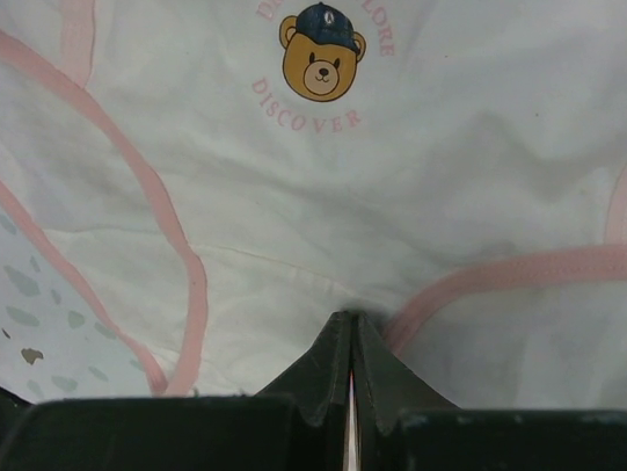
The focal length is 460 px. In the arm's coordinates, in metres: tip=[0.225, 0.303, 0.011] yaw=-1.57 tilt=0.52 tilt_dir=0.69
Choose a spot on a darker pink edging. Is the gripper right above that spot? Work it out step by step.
Darker pink edging: pixel (15, 48)
Going straight down, the gripper lands at: (353, 319)
Offset right in the image ≈ -0.114 m
Offset up in the image ≈ 0.080 m
Image right, in the arm's axes = (cos(yaw), sin(yaw)) = (cos(-1.57), sin(-1.57)) = (0.001, -1.000)
Image up, in the arm's axes = (-sin(yaw), cos(yaw)) = (1.000, 0.001)
Move = offset right × image right + offset up × image up = -0.114 × (0.001, -1.000) + 0.080 × (1.000, 0.001) = (0.080, 0.114) m
Target = tip + move = (0.225, 0.303) + (0.080, 0.114) = (0.305, 0.417) m
Length of the move = √(0.080² + 0.114²) = 0.139 m
Lined up (within 0.02 m)? 0.139 ≥ 0.02, so no
